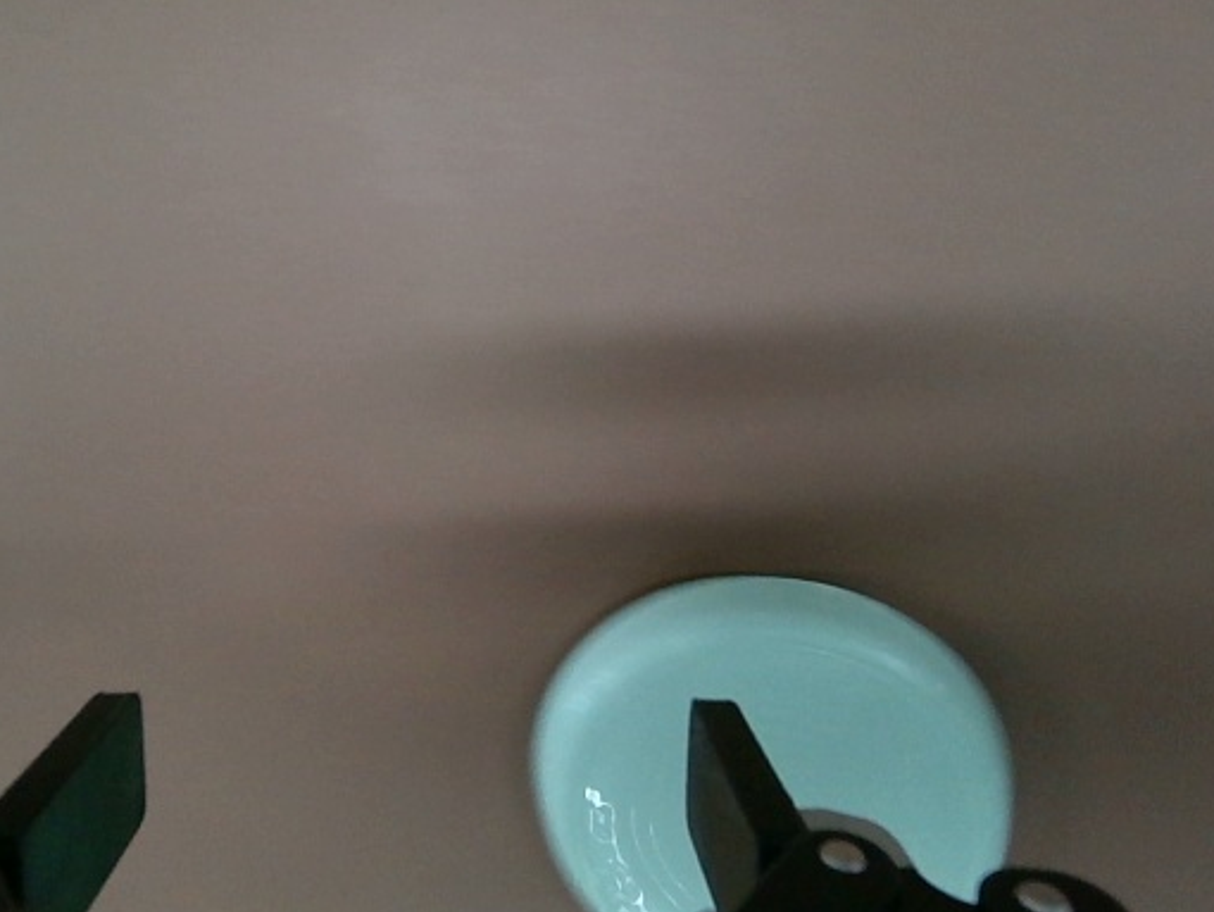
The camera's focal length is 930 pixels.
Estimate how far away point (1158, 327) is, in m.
0.325
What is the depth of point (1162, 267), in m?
0.321
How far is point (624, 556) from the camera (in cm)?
37.1
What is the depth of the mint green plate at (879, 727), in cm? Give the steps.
True size: about 18.2 cm
Edge pixels: (535, 772), (999, 722)
Apparent size = sqrt((999 - 535)^2 + (772 - 722)^2) = 467 px
Depth = focal length * true size / apparent size = 930 * 18.2 / 467 = 36.2 cm
